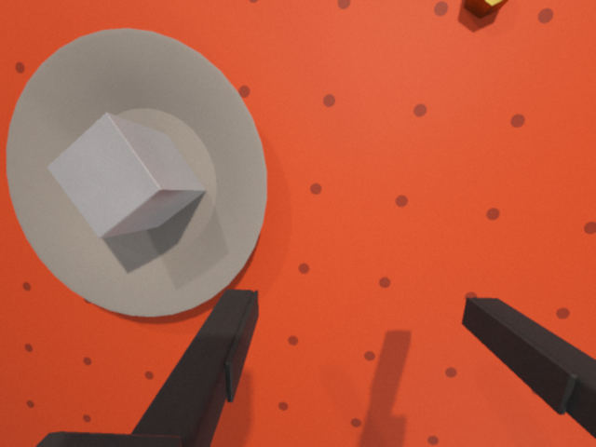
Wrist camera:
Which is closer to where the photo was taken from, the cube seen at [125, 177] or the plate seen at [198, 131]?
The cube, I think.
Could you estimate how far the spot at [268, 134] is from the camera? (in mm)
Somewhere near 152 millimetres.
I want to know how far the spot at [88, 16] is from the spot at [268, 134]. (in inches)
5.7 inches
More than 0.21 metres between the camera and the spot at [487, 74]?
no
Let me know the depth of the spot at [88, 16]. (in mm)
Estimated at 155 millimetres.
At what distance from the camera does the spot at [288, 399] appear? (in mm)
176 millimetres, roughly.
